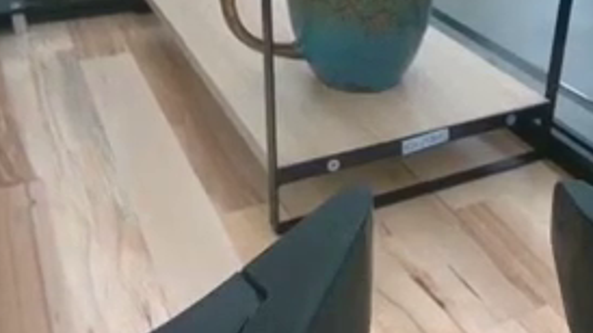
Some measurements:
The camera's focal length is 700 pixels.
The depth of the point at (572, 277) is 3.7 inches.
Seen from the camera, the point at (180, 128) lies at a depth of 21.0 inches.
Depth comparison of the point at (323, 290) and the point at (546, 163): the farther is the point at (546, 163).
The estimated distance from the point at (323, 290) to the point at (347, 310) is 0.4 inches.
Seen from the camera, of the point at (347, 310) and the point at (306, 152) the further one is the point at (306, 152).
